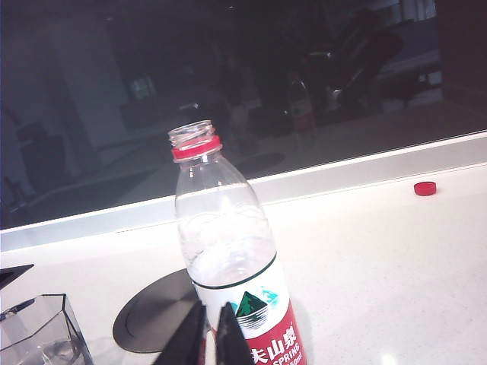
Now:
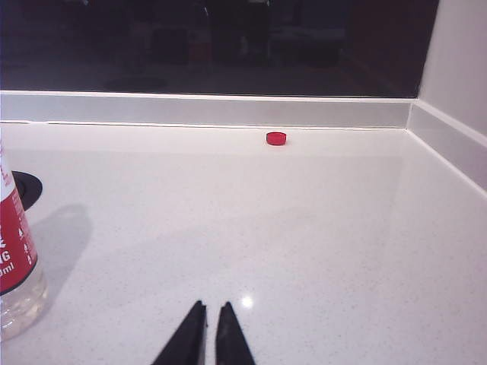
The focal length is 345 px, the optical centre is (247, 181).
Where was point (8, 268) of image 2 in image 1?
[299, 356]
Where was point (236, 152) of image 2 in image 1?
[390, 211]
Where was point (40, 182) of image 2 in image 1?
hidden
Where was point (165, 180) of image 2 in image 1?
[340, 251]
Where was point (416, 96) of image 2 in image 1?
out of view
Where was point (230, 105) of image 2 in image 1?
[364, 166]
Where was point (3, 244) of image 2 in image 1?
[293, 336]
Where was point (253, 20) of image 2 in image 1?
[371, 87]
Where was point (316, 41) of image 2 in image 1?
[438, 87]
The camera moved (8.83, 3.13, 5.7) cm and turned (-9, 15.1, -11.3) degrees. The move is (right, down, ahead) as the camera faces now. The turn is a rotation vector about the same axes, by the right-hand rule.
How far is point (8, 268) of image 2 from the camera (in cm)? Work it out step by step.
Match in image 1: (299, 356)
Lens distortion: small
Without the rotation = (299, 356) rotated by (9, -15.1, 11.3) degrees = (179, 291)
Shift in x = 179 - 8 = 171 px
Pixels from centre = 179 - 247 = -68 px
Depth = (focal length * move right - pixels from centre * move ahead) / shift = (345 * 8.83 - (-68) * 5.7) / 171 = (3046.35 - (-387.6)) / 171 = 3433.95 / 171 = 20.1 cm
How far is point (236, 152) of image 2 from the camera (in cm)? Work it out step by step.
Match in image 1: (390, 211)
Lens distortion: small
Without the rotation = (390, 211) rotated by (9, -15.1, 11.3) degrees = (289, 173)
Shift in x = 289 - 236 = 53 px
Pixels from centre = 289 - 247 = 42 px
Depth = (focal length * move right - pixels from centre * move ahead) / shift = (345 * 8.83 - 42 * 5.7) / 53 = (3046.35 - 239.4) / 53 = 2806.95 / 53 = 53.0 cm
